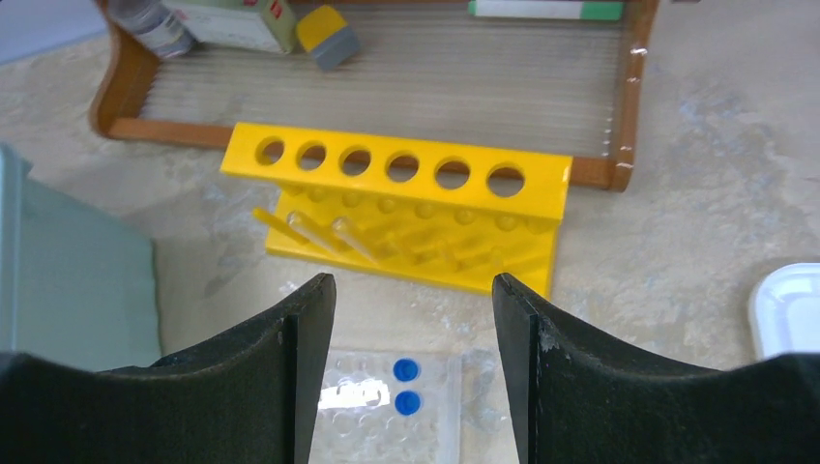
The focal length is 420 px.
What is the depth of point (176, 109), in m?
0.43
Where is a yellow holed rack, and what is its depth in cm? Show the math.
Position in the image: (411, 229)
Endpoints: (279, 198), (557, 228)
Apparent size = √((557 - 279)² + (228 - 198)²) = 280 px
Physical size ≈ 22.8 cm
Distance = focal length · physical size / apparent size = 420 · 22.8 / 280 = 34.2 cm
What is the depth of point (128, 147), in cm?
43.3
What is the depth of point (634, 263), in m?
0.30
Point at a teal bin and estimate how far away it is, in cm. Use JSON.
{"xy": [77, 287], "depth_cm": 28.2}
